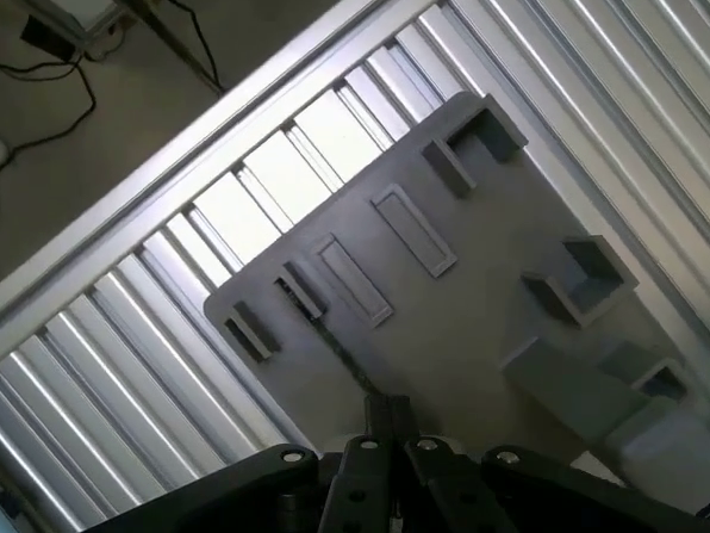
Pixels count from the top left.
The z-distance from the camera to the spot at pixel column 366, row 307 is 27cm.
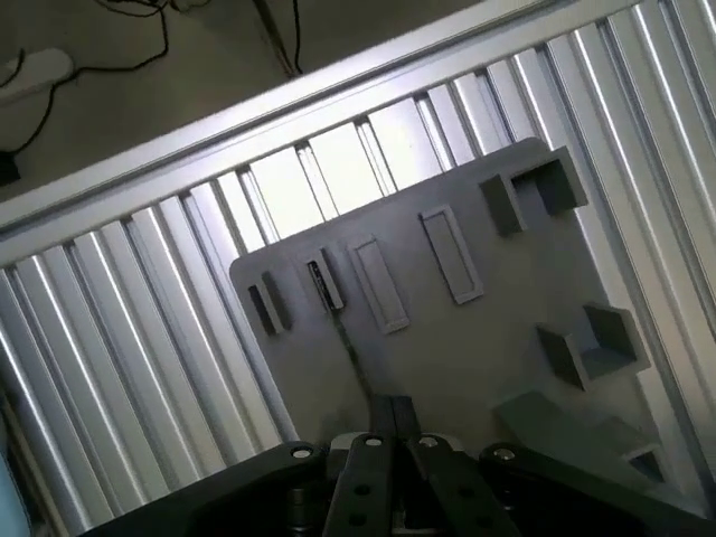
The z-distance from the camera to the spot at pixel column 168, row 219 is 27cm.
